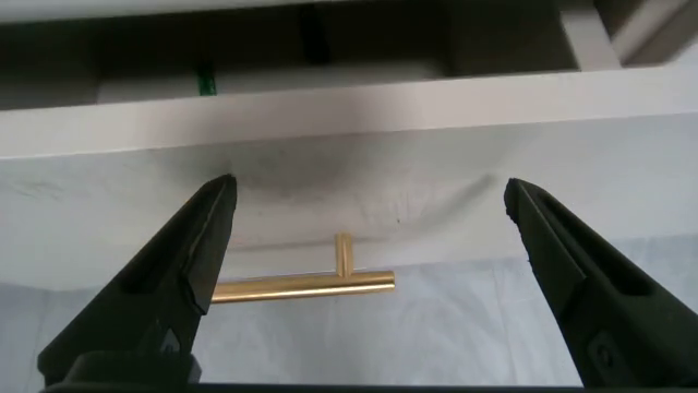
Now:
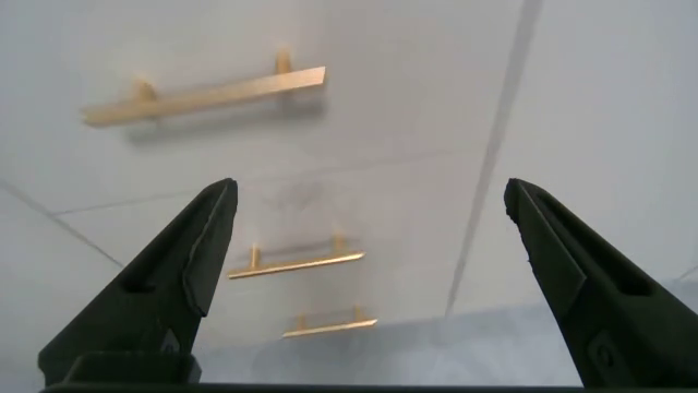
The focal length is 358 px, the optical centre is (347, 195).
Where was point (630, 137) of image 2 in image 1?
out of view
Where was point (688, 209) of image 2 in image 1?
out of view
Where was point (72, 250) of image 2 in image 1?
out of view
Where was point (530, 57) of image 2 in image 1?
out of view
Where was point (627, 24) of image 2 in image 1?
out of view
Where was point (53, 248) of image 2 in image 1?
out of view
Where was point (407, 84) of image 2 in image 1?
out of view
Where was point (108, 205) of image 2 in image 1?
out of view
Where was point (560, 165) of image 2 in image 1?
out of view
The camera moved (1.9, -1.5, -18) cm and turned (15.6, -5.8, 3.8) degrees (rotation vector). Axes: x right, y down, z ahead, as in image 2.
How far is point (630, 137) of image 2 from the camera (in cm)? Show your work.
In image 1: out of view, so can't triangulate
Depth ≈ 27.3 cm
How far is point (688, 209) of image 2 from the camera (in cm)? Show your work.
In image 1: out of view, so can't triangulate
Depth ≈ 38.6 cm
